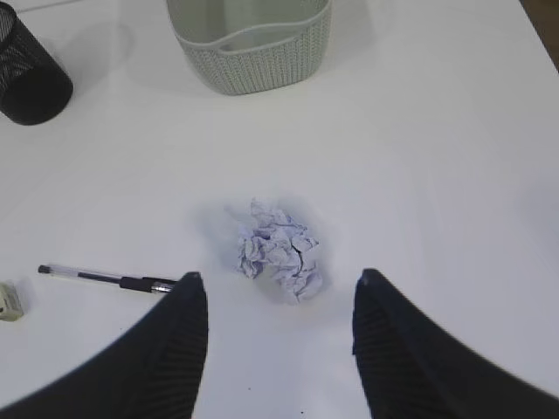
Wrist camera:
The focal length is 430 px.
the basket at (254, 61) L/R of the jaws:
left
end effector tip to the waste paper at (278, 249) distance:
8 inches
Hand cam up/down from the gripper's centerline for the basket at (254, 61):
up
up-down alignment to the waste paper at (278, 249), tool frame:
4 inches down
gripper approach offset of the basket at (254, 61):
12 inches
